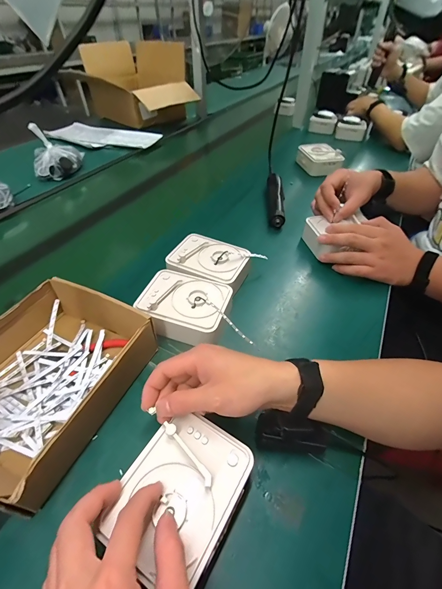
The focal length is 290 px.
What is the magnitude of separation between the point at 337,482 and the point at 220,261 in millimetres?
334

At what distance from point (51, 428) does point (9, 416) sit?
52 mm

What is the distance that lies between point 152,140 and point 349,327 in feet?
3.046

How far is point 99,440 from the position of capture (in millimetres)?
322

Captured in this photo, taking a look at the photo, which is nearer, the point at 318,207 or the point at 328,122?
the point at 318,207

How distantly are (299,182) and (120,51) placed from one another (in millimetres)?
1099

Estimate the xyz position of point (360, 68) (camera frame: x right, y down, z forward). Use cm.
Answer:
(85.9, -139.6, 176.3)

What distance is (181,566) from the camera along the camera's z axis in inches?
7.95

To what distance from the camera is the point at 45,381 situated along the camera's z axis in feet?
1.169

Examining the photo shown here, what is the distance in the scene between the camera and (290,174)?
967 millimetres

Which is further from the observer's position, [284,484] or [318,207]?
[318,207]

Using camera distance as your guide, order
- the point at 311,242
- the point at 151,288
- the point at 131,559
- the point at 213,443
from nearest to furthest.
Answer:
the point at 131,559 < the point at 213,443 < the point at 151,288 < the point at 311,242

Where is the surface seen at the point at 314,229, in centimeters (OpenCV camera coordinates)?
(18.2, -12.6, 55.5)

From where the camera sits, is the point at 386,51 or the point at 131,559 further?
the point at 386,51

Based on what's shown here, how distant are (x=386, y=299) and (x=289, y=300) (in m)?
0.167

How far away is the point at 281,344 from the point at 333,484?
182 millimetres

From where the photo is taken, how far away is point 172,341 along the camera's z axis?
0.414 meters

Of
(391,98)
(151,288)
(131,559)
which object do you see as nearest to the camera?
(131,559)

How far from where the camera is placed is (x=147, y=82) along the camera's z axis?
137.6 centimetres

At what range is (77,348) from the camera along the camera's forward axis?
37.8cm

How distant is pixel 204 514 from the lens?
0.810ft

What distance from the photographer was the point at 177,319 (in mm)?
391

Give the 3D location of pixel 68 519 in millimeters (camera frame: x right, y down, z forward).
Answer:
(-109, 161, 205)
